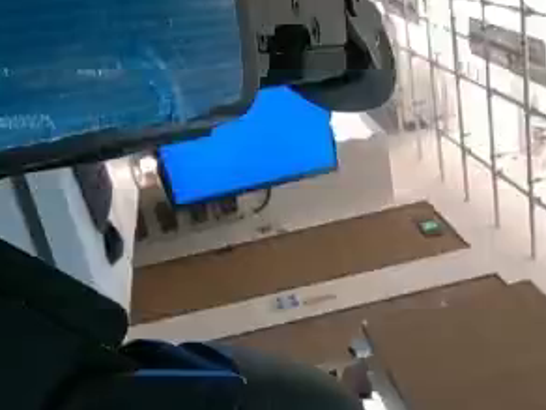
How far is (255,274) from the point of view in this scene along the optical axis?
4.512m

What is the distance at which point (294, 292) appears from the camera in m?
4.206

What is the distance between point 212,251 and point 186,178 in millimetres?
3511

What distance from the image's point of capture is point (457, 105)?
4.923m

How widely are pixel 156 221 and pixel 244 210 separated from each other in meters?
0.617

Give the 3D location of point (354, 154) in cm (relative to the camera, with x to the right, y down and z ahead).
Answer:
(56.5, -34.7, 517.6)

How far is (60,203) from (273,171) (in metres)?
0.447

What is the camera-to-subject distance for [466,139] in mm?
4905

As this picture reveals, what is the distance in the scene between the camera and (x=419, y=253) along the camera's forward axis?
437.6cm

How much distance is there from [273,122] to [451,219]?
11.766 ft

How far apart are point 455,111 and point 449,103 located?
7.5 centimetres

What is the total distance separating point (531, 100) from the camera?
4.188 meters

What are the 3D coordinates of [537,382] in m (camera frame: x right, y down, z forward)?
(1.131, 0.761, 3.106)

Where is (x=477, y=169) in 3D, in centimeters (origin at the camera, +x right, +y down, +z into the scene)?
(135.8, -23.1, 492.4)

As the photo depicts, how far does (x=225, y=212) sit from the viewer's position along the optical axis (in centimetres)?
515.2

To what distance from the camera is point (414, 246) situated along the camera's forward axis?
4485 millimetres

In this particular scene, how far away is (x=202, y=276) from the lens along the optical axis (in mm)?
4605

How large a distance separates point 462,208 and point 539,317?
1409mm
